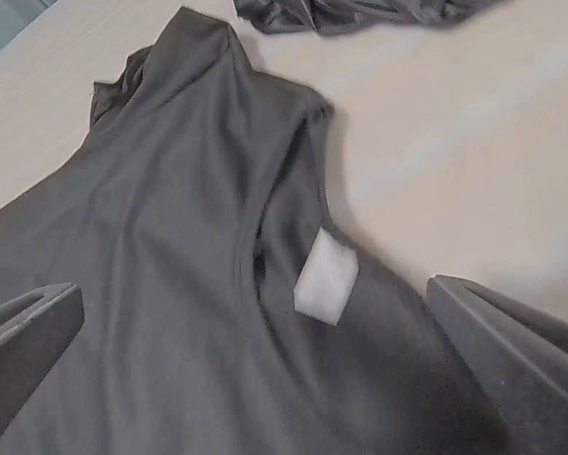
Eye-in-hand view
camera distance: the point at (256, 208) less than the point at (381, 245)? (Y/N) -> N
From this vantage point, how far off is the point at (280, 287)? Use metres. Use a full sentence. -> The depth of the point at (280, 287) is 0.182 metres.
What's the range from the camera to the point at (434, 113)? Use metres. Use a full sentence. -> In camera coordinates, the point at (434, 113) has a depth of 0.187 metres.
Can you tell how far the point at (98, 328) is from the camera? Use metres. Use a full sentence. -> The point at (98, 328) appears at a camera distance of 0.222 metres.
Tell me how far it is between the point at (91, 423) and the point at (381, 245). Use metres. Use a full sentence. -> As the crow flies, the point at (91, 423) to the point at (381, 245) is 0.180 metres.
